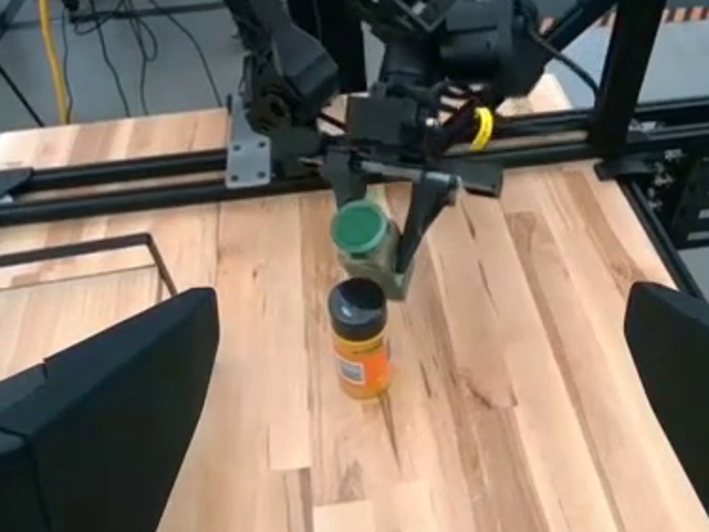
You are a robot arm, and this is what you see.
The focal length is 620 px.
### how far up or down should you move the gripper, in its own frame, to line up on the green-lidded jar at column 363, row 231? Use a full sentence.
The up/down offset of the green-lidded jar at column 363, row 231 from the tool axis, in the gripper's frame, is 12.2 cm down.

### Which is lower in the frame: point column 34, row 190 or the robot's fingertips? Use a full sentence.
In the frame, the robot's fingertips appear lower than point column 34, row 190.

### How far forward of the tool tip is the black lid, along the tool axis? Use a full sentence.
Along the tool axis, the black lid sits beyond the tool tip by 32.0 cm.

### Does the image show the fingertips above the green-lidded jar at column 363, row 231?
No.

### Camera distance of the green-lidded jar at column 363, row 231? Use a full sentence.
Looking through the camera, the green-lidded jar at column 363, row 231 is about 47.7 cm away.

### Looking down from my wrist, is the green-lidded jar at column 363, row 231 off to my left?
Yes.

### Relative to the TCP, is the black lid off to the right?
No.

